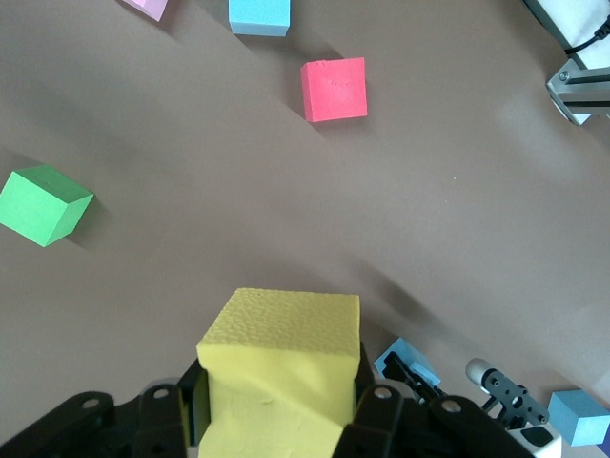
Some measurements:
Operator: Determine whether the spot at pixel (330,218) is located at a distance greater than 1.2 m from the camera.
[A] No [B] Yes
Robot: A
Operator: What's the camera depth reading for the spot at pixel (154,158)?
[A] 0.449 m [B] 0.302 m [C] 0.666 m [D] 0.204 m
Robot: A
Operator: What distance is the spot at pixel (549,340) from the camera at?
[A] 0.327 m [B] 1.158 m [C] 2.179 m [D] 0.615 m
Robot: D
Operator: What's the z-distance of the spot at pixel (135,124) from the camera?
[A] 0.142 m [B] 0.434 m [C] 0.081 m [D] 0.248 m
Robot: B
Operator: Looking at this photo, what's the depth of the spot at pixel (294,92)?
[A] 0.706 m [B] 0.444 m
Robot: B
